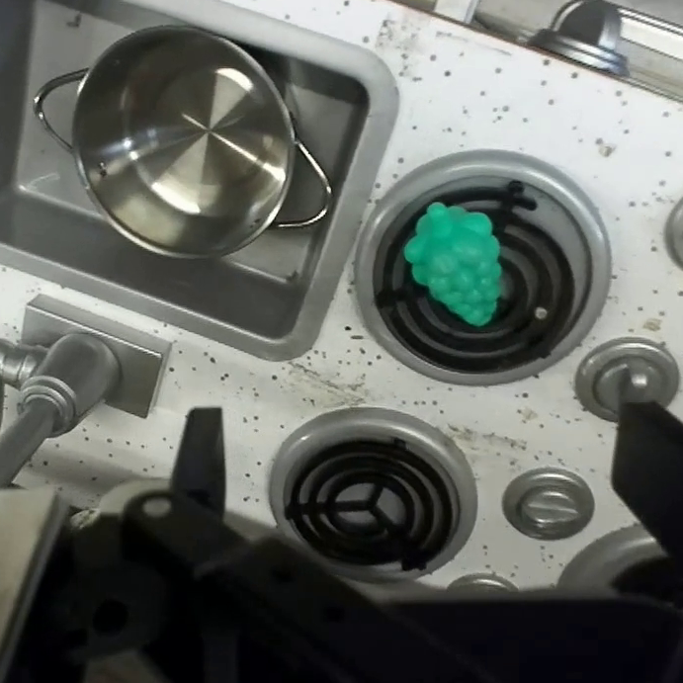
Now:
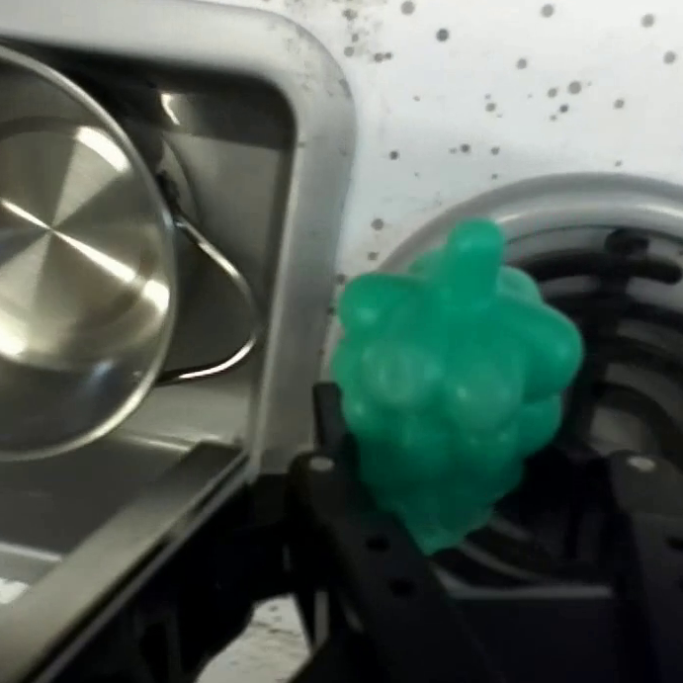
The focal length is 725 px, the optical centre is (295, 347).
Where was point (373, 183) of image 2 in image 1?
[401, 139]
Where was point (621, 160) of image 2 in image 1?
[522, 147]
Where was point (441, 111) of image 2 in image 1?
[440, 109]
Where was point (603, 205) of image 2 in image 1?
[508, 168]
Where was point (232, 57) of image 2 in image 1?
[343, 67]
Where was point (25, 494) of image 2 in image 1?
[176, 282]
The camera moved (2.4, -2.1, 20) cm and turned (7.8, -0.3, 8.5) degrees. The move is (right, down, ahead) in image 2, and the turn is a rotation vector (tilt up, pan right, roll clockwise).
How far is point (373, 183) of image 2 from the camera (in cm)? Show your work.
Same point in image 1: (401, 139)
Lens distortion: small
With the camera's turn undone = (401, 139) rotated by (-7.8, 0.3, -8.5) degrees = (378, 229)
Disparity in y = 229 - 183 = 46 px
Pixels from centre = 229 - 347 = -118 px
Depth = (focal length × move down - pixels from centre × move ahead) / disparity = (725 × (-2.1) - (-118) × 20) / 46 = (-1522.5 - (-2360)) / 46 = 837.5 / 46 = 18.2 cm
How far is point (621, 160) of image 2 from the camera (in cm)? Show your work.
Same point in image 1: (522, 147)
Lens distortion: small
With the camera's turn undone = (522, 147) rotated by (-7.8, 0.3, -8.5) degrees = (495, 219)
Disparity in x = 495 - 621 = -126 px
Pixels from centre = 495 - 295 = 200 px
Depth = (focal length × move right - pixels from centre × move ahead) / disparity = (725 × 2.4 - 200 × 20) / (-126) = (1740 - 4000) / (-126) = -2260 / (-126) = 17.9 cm
